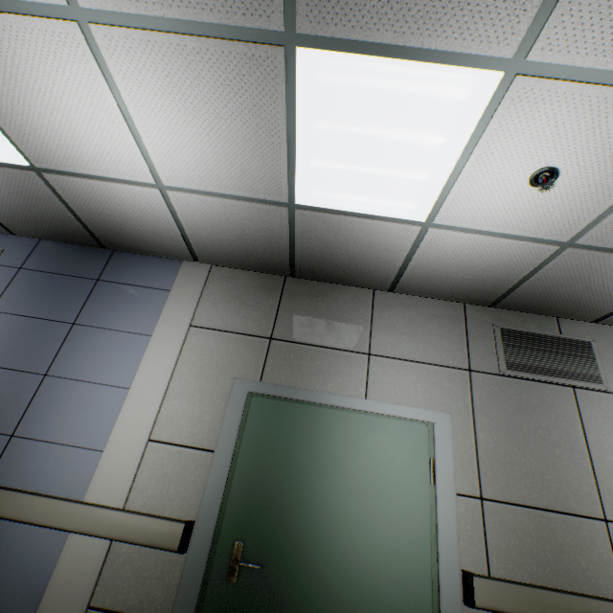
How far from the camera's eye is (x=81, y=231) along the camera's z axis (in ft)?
9.85

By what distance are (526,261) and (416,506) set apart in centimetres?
206

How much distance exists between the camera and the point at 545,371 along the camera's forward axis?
2.79 metres

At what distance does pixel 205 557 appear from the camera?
2.09 metres

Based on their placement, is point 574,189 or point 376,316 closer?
point 574,189

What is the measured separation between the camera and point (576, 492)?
237 cm

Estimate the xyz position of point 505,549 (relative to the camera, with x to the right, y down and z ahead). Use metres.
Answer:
(1.42, 1.73, 2.19)

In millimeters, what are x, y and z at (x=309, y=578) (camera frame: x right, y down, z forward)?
(23, 1832, 2068)

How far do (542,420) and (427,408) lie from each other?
98 centimetres

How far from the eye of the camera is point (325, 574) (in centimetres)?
208

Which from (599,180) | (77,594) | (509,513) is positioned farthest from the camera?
(509,513)

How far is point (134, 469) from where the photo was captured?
231 cm

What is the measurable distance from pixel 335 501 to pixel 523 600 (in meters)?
1.34

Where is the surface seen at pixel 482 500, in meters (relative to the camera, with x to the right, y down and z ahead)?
(1.33, 1.47, 2.32)

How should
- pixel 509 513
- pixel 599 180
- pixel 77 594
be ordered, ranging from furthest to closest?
pixel 509 513, pixel 77 594, pixel 599 180

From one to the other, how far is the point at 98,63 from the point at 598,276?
3.66 meters

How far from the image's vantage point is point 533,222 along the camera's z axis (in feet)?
6.79

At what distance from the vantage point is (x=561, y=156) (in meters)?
1.66

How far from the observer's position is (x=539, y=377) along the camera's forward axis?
276cm

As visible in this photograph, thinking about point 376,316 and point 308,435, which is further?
point 376,316

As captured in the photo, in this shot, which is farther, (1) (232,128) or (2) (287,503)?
(2) (287,503)

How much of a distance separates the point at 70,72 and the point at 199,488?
2748 mm

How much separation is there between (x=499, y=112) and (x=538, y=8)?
1.28ft
